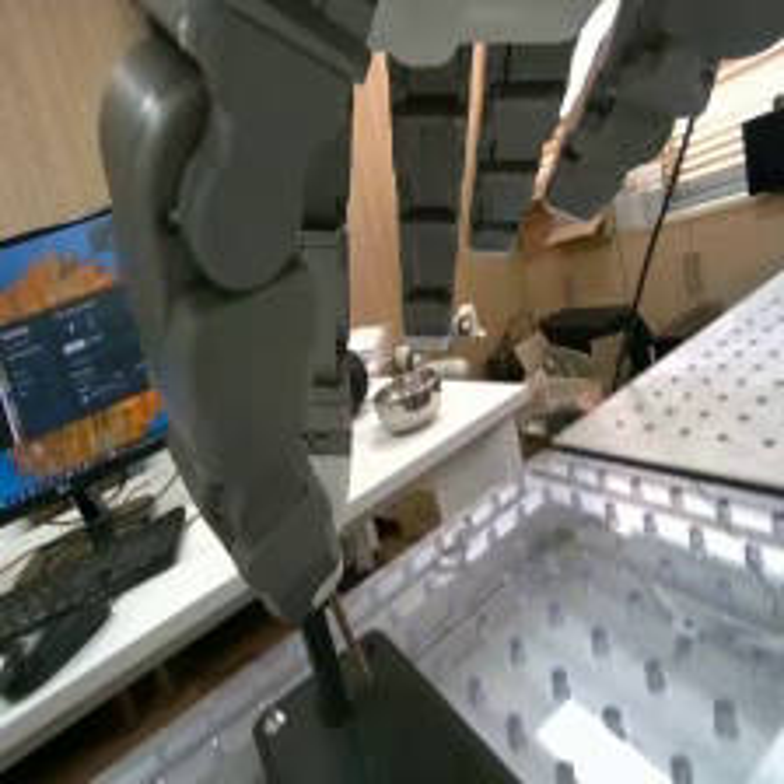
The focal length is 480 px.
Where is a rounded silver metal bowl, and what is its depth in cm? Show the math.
Position in the image: (407, 404)
Endpoints: (383, 419), (439, 382)
Span in pixels = sqrt((439 - 383)^2 + (419 - 382)^2) = 67 px
Actual span: about 10.2 cm
Depth = focal length * actual span / span in pixels = 480 * 10.2 / 67 = 73.1 cm
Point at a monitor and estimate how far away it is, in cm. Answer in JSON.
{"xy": [78, 404], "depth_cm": 79.9}
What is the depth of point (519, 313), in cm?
355.3
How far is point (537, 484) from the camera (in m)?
0.33
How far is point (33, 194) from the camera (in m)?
2.14
